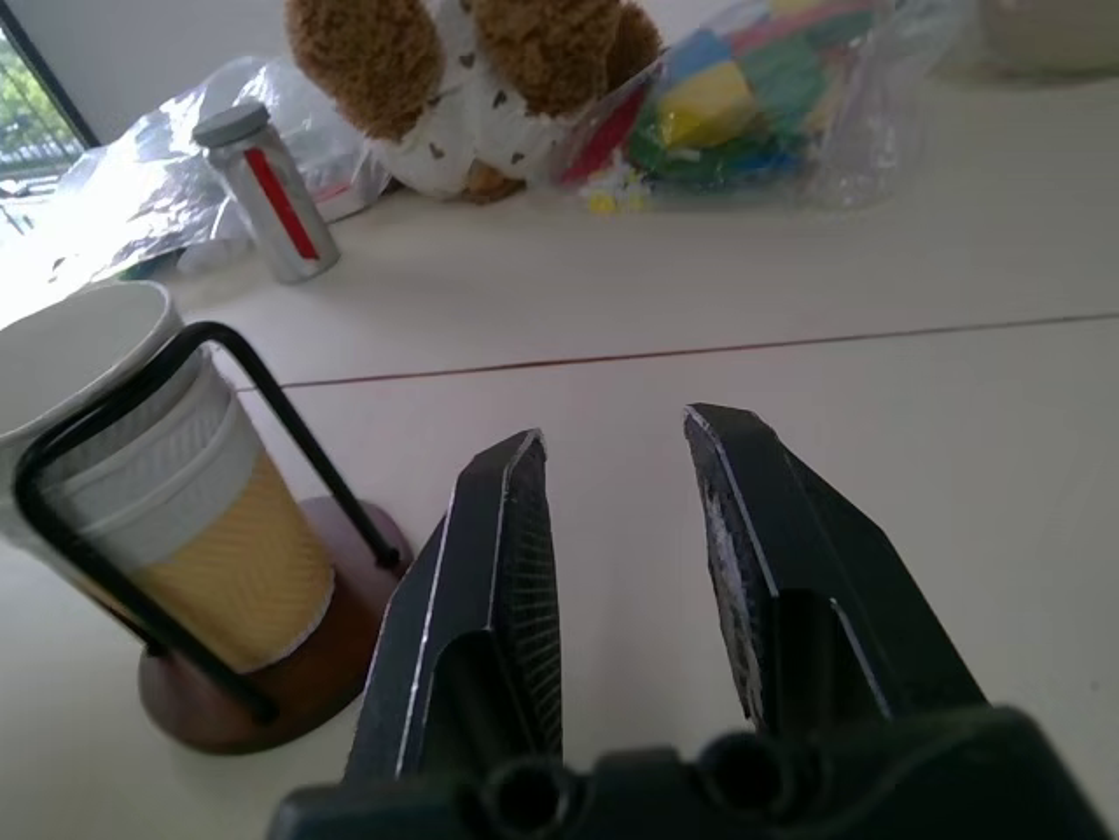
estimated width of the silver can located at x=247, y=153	5 cm.
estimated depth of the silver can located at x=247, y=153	44 cm.
